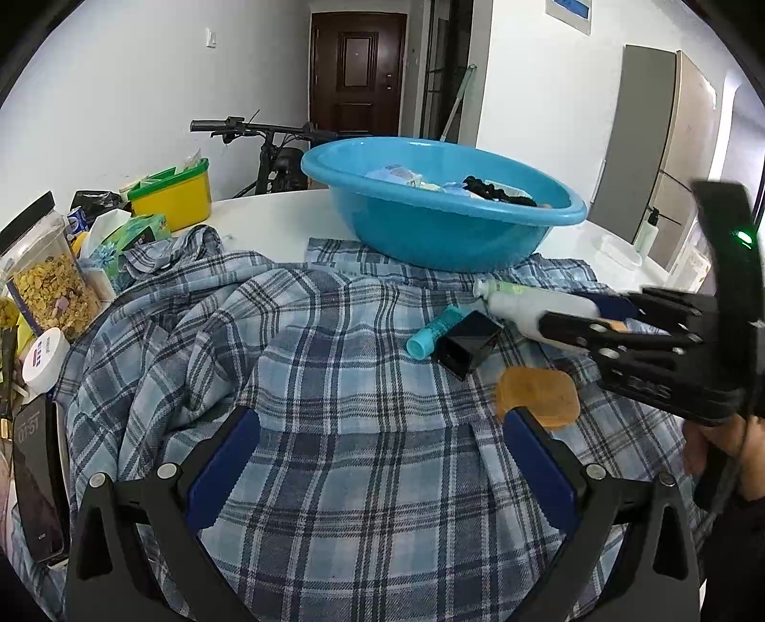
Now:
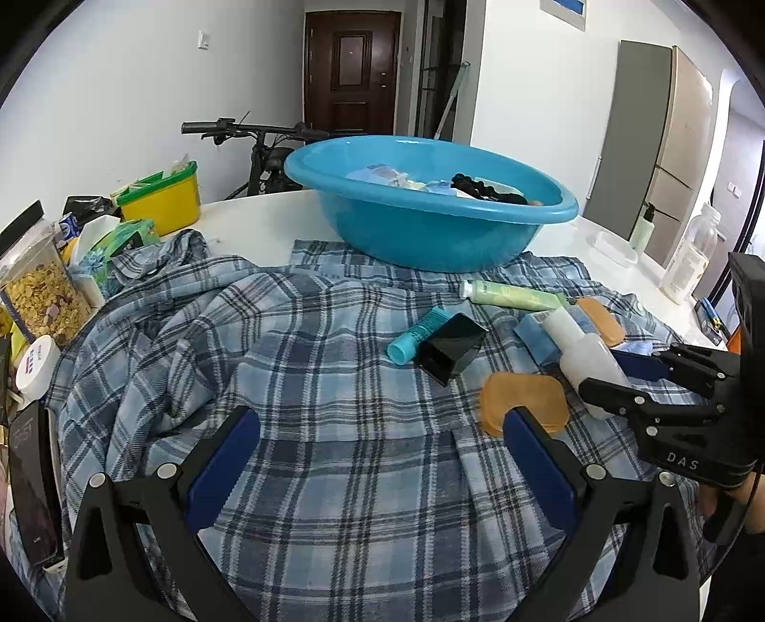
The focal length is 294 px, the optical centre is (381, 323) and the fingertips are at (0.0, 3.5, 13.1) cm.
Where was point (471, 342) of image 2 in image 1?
[486, 339]
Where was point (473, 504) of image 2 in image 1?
[492, 494]
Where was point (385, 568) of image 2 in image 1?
[408, 558]
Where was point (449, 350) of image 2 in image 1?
[466, 346]
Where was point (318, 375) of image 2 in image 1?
[338, 369]
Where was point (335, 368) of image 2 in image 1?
[355, 363]
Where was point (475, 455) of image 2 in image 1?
[492, 447]
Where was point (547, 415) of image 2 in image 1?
[558, 410]
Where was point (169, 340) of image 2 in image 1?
[186, 333]
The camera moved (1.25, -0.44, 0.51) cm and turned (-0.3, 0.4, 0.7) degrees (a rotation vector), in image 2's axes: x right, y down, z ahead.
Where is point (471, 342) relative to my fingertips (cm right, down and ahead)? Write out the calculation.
Match in image 1: (486, 339)
Lens distortion: too large to triangulate
Depth by eye: about 18.8 cm
Right of the camera: about 5.9 cm
Down from the camera: about 1.3 cm
From the fingertips = (right, down, depth) - fingertips = (5.9, 1.3, 18.8) - (0.0, 3.5, 13.1) = (5.9, -2.2, 5.7) cm
Between the fingers? no
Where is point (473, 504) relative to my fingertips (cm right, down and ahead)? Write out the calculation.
Match in image 1: (492, 494)
Lens distortion: too large to triangulate
Depth by eye: about 13.7 cm
Right of the camera: about 5.2 cm
Down from the camera: about 10.2 cm
From the fingertips = (right, down, depth) - fingertips = (5.2, 10.2, 13.7) - (0.0, 3.5, 13.1) = (5.2, 6.7, 0.6) cm
Between the fingers? no
